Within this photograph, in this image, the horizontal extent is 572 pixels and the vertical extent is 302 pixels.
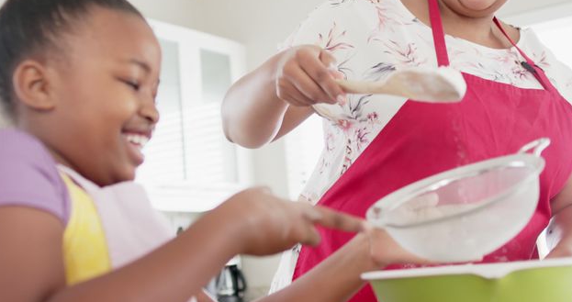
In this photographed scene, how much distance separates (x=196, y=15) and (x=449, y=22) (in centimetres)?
380

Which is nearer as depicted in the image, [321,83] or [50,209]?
[50,209]

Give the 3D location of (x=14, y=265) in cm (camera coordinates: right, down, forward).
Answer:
(-20, 8, 62)

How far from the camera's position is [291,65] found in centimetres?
109

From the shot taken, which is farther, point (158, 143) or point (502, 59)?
point (158, 143)

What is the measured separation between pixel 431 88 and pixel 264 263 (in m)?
3.85

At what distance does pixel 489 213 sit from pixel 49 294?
1.48 ft

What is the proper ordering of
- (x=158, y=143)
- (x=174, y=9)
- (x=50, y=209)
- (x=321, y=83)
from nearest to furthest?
1. (x=50, y=209)
2. (x=321, y=83)
3. (x=158, y=143)
4. (x=174, y=9)

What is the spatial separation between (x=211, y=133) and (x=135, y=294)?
12.9ft

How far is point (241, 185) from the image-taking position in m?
4.68

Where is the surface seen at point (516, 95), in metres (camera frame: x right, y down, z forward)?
(0.36, -0.09, 1.37)

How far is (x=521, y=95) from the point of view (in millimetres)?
1373

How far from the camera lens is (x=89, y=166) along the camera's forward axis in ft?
2.70

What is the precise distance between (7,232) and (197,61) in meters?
3.93

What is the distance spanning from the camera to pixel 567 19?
12.5 ft

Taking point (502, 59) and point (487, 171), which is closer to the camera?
point (487, 171)

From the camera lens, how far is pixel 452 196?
914 millimetres

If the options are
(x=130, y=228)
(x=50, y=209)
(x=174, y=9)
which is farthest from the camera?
(x=174, y=9)

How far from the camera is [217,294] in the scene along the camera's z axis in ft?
14.9

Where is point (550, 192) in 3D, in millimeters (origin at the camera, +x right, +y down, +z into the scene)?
(416, 65, 1372)

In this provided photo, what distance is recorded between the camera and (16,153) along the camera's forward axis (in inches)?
27.1

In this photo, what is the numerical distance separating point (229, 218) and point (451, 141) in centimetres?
66

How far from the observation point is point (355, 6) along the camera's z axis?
1.39m
